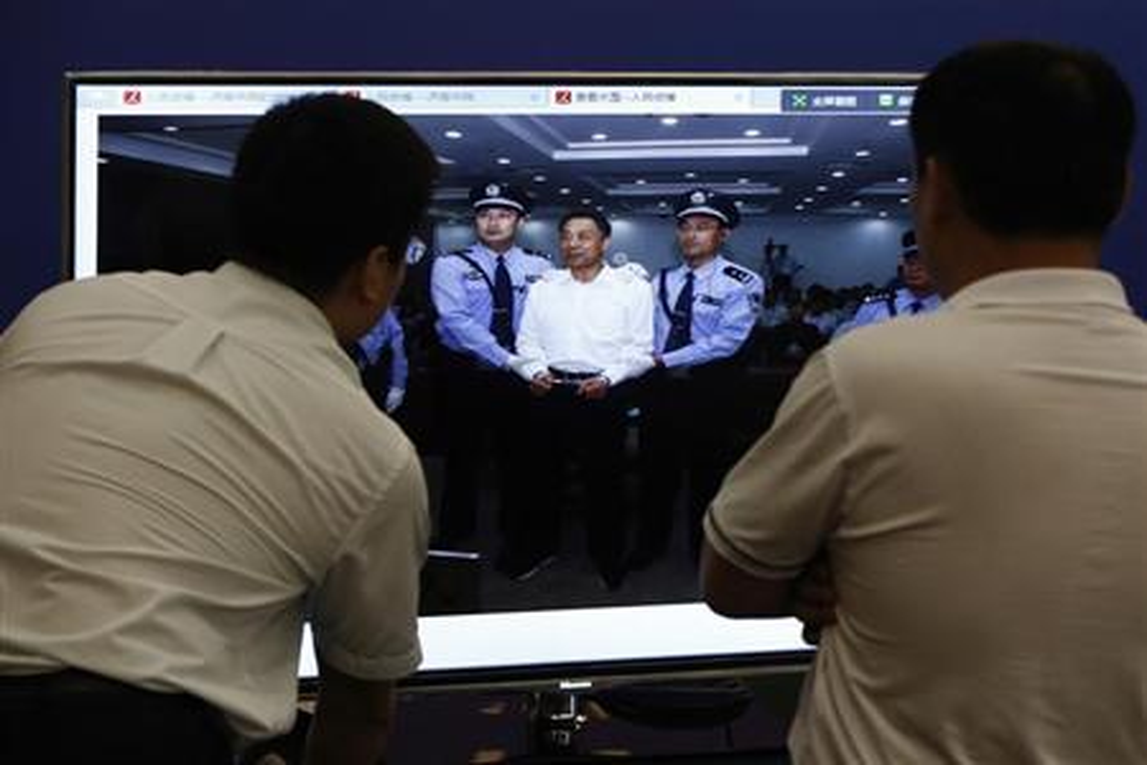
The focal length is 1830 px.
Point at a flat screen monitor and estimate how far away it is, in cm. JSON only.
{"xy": [562, 156], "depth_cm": 215.3}
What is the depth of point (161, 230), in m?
2.08
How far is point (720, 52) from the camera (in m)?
2.41
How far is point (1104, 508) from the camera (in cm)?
148.0
